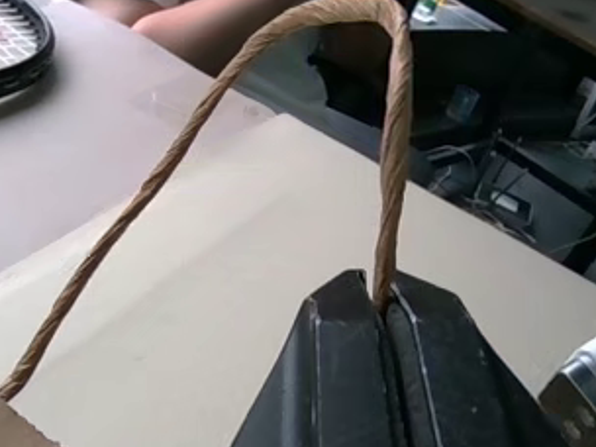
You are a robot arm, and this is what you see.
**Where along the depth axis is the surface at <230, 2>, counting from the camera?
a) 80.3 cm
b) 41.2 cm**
a) 80.3 cm

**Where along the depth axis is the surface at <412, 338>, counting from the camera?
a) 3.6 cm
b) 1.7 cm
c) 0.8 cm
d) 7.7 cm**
d) 7.7 cm

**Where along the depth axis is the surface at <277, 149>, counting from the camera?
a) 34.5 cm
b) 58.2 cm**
b) 58.2 cm

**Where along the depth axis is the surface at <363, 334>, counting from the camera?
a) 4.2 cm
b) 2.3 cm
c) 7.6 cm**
c) 7.6 cm

